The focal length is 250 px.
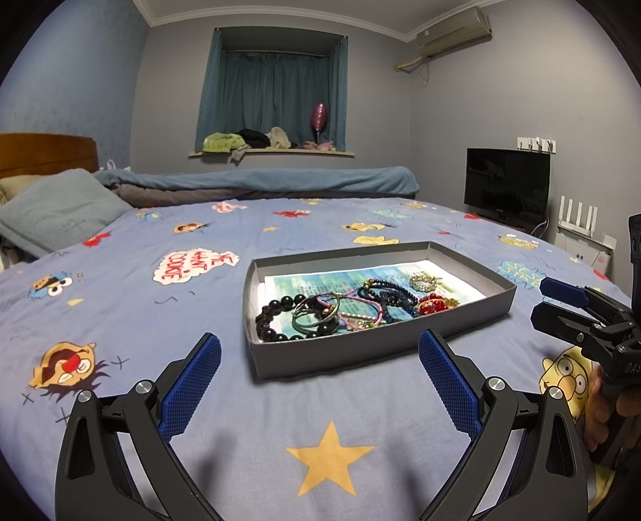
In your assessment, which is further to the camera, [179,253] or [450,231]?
[450,231]

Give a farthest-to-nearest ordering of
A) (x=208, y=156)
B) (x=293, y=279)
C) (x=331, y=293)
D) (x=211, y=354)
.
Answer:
(x=208, y=156) > (x=293, y=279) > (x=331, y=293) > (x=211, y=354)

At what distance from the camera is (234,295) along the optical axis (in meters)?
0.30

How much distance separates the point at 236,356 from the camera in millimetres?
199

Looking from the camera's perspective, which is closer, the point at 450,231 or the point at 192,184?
the point at 450,231

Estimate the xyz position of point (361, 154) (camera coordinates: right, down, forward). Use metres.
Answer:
(0.424, -1.146, 2.377)

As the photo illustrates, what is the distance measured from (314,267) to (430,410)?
0.831 ft

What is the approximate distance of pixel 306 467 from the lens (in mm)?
107

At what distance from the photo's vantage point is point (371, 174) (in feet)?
4.20

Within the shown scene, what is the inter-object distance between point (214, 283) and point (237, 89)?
9.687 feet

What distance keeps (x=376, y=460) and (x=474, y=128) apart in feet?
7.40

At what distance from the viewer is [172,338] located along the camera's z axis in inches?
8.26

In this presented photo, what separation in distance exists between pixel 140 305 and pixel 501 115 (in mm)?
2207

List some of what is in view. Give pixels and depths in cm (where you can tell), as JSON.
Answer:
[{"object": "blue cartoon-print sheet", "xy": [119, 320], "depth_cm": 21.7}, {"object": "folded blue blanket", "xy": [261, 184], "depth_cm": 114.3}, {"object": "TV", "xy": [506, 184], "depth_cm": 121.2}, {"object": "red bead bracelet", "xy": [433, 304]}, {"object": "shallow grey tray", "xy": [360, 353], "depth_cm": 18.4}, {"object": "dark blue bead bracelet", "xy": [388, 292]}]

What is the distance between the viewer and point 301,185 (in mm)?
1194

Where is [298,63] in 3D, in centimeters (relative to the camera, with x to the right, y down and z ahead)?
(-27.8, -251.4, 231.9)

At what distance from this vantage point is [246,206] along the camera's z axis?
95.7 cm

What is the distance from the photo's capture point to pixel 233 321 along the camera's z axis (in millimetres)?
250
